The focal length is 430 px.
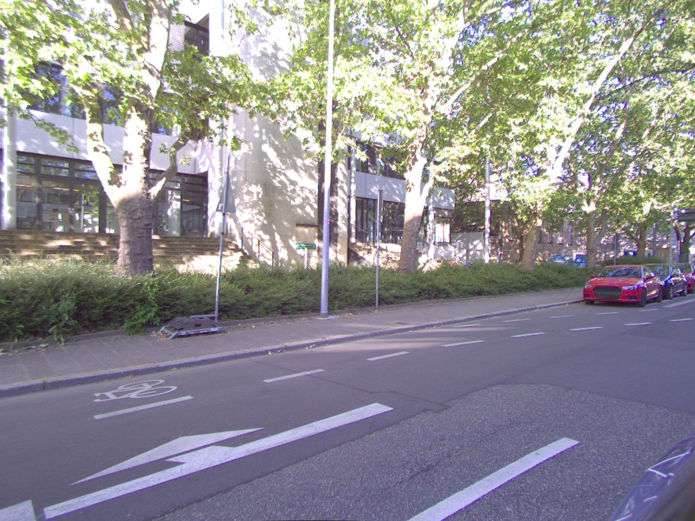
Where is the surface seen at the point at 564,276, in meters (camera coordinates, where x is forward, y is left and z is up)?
(22.48, -10.80, -0.75)

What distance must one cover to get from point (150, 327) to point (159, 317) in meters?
0.25

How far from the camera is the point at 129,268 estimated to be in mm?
8151

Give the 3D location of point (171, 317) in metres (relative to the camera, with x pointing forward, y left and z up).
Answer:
(8.32, 3.48, -1.08)

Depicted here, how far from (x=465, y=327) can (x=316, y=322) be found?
3459 millimetres

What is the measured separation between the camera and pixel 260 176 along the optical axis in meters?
18.9

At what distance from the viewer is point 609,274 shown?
1760 cm

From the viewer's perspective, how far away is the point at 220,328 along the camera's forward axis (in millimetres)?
8109

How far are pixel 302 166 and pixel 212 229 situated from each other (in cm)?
516

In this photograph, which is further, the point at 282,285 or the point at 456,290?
the point at 456,290

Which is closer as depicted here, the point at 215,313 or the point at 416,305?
the point at 215,313

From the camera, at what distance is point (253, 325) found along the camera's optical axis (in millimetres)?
8898

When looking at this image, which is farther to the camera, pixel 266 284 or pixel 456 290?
pixel 456 290

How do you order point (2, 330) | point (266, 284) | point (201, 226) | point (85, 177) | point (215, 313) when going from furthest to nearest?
point (85, 177) → point (201, 226) → point (266, 284) → point (215, 313) → point (2, 330)

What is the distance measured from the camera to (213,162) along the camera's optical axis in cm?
2003

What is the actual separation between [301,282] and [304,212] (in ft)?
31.5

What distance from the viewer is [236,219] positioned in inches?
740

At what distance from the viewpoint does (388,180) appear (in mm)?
31941

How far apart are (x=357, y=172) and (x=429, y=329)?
2133 cm

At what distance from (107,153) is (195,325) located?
3.94m

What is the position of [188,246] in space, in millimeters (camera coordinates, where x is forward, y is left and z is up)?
(16236, 6145, 528)

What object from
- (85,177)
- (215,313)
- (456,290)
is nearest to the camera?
(215,313)

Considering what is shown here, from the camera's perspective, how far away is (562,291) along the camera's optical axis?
19304mm
